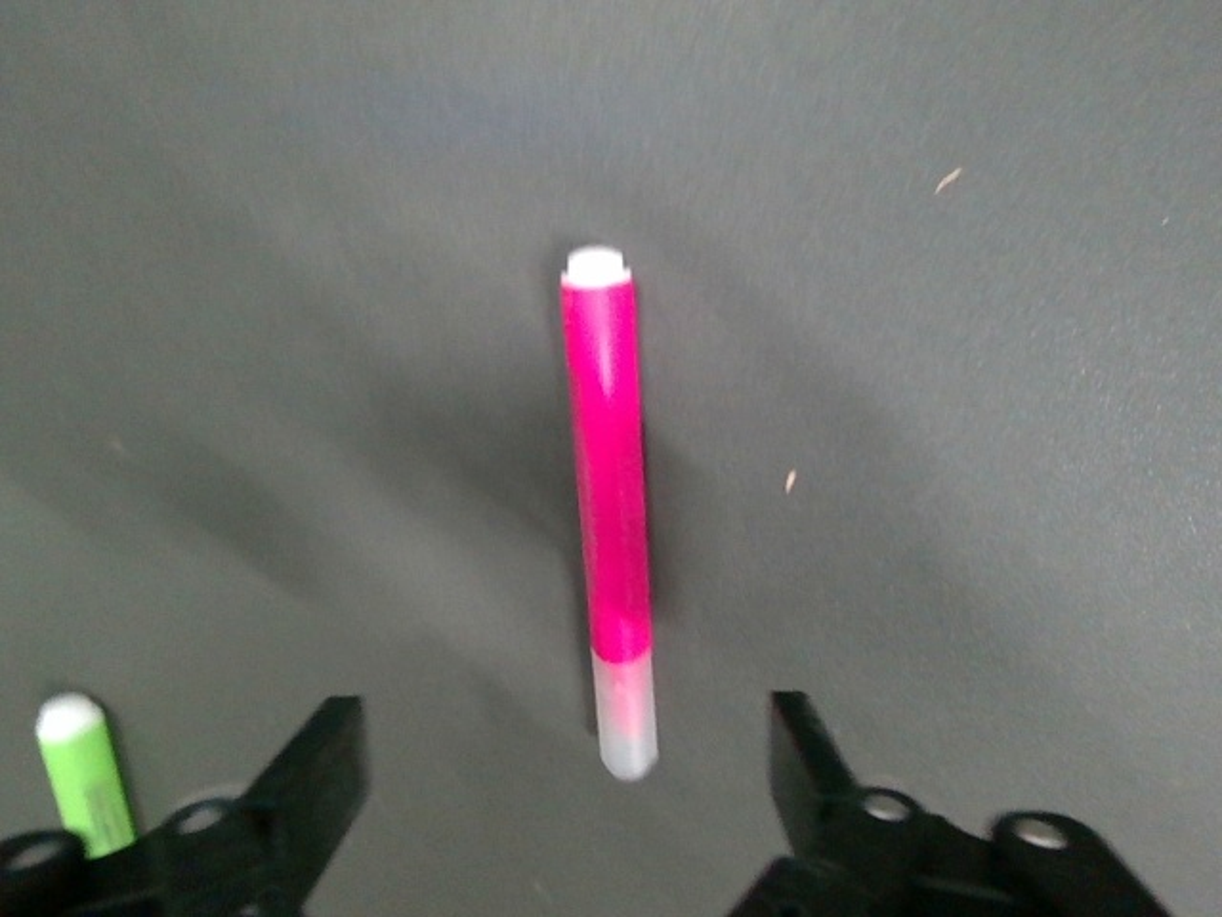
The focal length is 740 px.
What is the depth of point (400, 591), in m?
0.194
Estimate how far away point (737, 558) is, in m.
0.182
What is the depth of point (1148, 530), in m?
0.170
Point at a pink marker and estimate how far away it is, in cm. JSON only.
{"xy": [596, 285], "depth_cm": 15.1}
